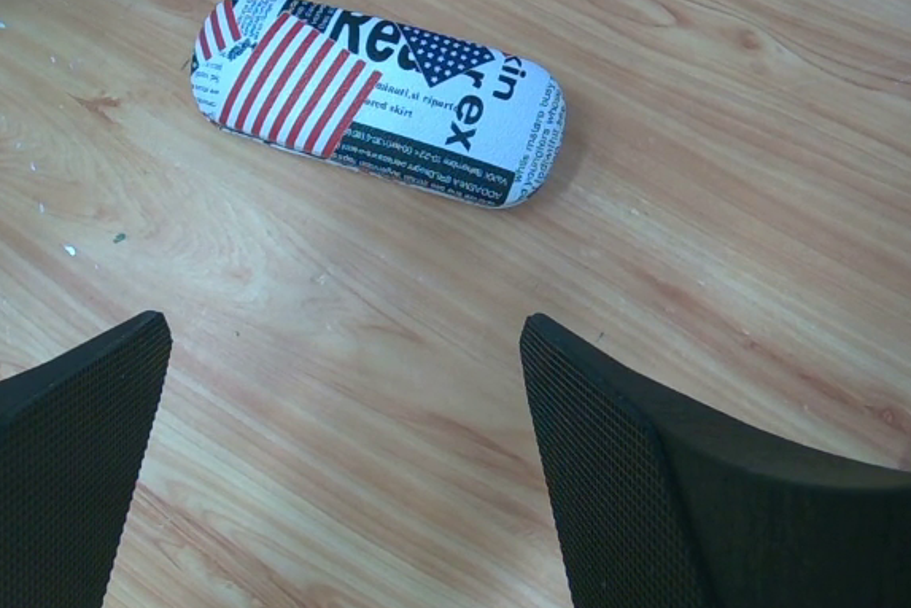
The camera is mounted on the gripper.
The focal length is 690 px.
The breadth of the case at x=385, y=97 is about 6 cm.
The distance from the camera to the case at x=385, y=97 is 27 cm.
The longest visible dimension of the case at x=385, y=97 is 16 cm.
